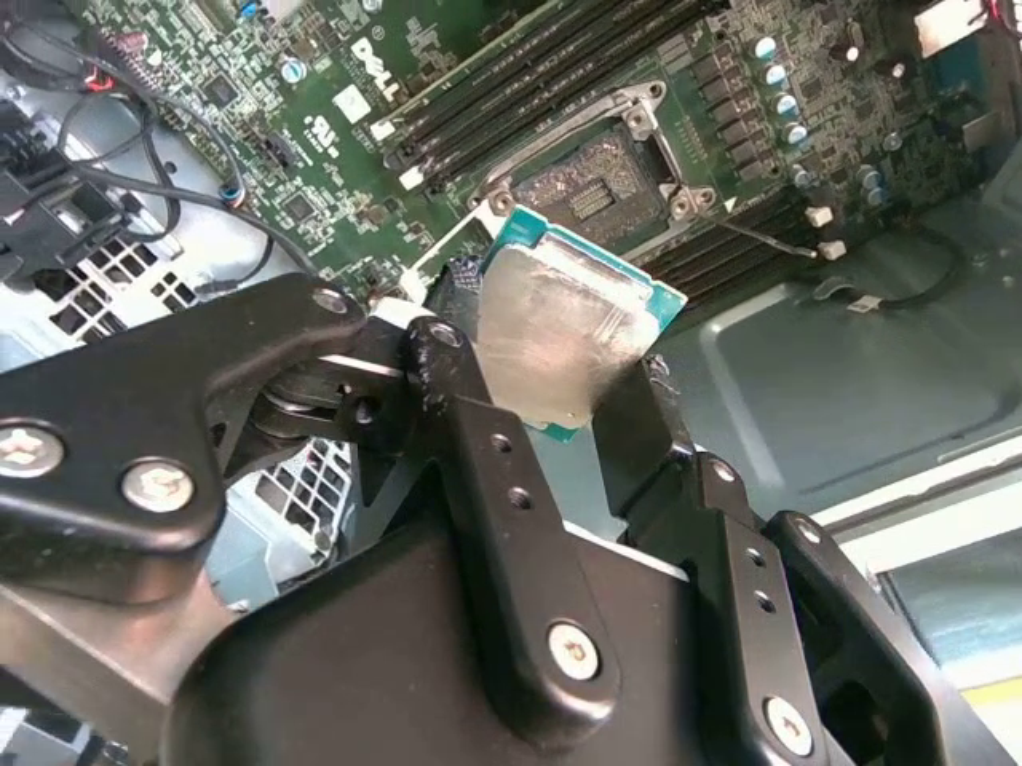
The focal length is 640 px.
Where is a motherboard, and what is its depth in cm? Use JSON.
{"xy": [641, 120], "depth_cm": 27.5}
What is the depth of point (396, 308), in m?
0.125
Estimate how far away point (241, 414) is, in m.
0.087
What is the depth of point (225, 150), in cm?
28.5
